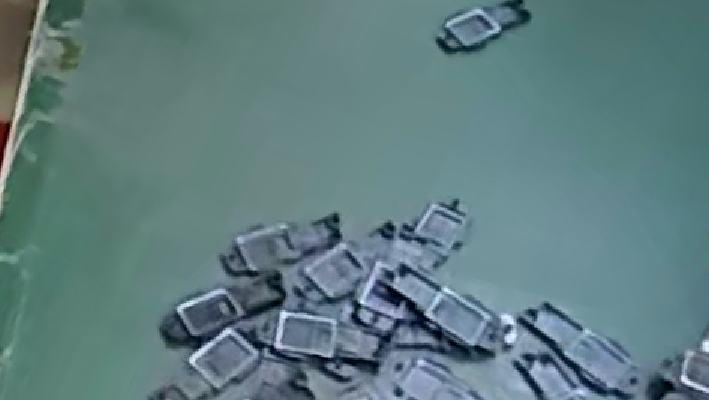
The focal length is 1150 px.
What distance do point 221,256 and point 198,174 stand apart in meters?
0.04

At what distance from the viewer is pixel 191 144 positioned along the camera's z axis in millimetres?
394

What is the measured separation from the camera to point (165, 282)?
1.168 feet

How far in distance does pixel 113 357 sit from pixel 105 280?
0.03 m

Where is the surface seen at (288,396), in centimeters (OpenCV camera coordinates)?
(-1.9, 5.7, 33.5)

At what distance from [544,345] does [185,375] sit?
0.11 metres

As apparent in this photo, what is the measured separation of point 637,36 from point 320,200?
14.9cm

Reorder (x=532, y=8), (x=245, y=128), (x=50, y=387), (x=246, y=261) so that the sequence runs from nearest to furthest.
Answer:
1. (x=50, y=387)
2. (x=246, y=261)
3. (x=245, y=128)
4. (x=532, y=8)

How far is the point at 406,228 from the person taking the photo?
1.238ft

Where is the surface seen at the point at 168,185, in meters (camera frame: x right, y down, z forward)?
(-0.062, -0.005, 0.382)

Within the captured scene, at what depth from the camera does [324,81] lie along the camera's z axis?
416 millimetres

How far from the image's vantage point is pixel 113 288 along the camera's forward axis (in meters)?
0.35

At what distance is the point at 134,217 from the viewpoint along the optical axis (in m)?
0.37

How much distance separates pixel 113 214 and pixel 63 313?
40mm

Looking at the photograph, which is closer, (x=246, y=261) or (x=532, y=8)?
(x=246, y=261)

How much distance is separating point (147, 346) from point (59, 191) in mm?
66

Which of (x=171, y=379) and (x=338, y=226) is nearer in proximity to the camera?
(x=171, y=379)

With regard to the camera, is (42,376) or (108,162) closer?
(42,376)

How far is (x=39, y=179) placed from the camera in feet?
1.23

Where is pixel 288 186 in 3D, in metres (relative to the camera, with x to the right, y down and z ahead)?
(-0.022, -0.004, 0.384)

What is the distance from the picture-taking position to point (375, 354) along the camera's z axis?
13.65 inches

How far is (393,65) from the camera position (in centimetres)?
42.5

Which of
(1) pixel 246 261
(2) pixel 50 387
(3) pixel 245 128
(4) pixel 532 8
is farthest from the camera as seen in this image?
(4) pixel 532 8
